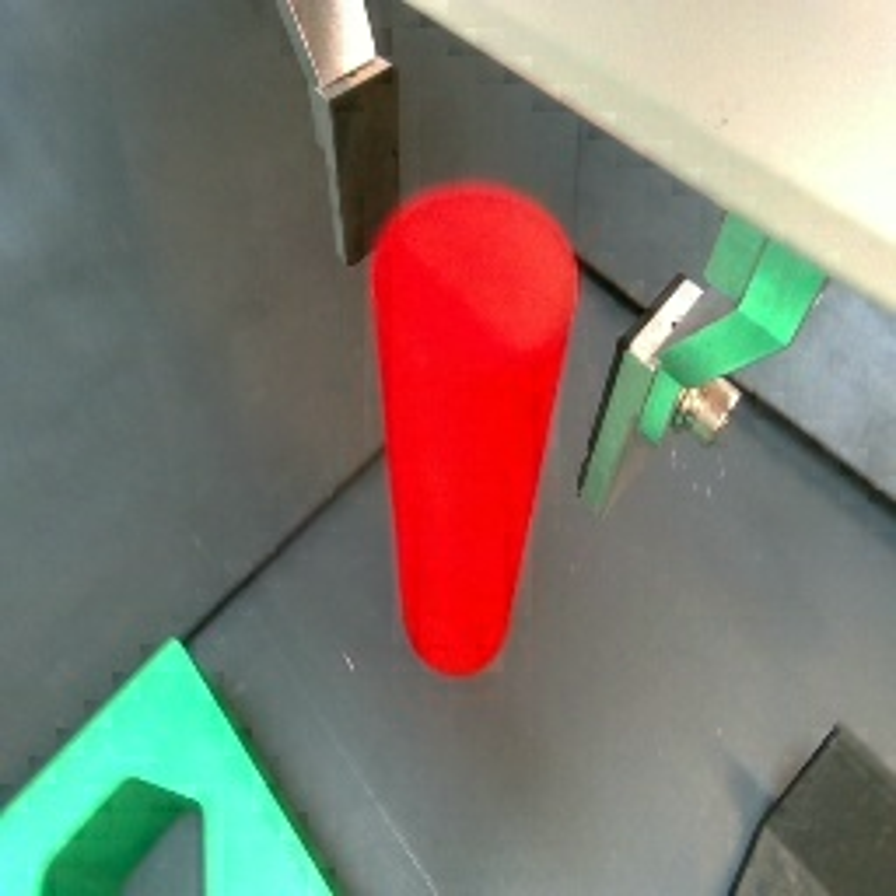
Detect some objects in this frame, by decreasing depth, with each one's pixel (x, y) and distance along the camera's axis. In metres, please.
green plastic block: [162, 747]; 0.180 m
red cylinder: [474, 292]; 0.128 m

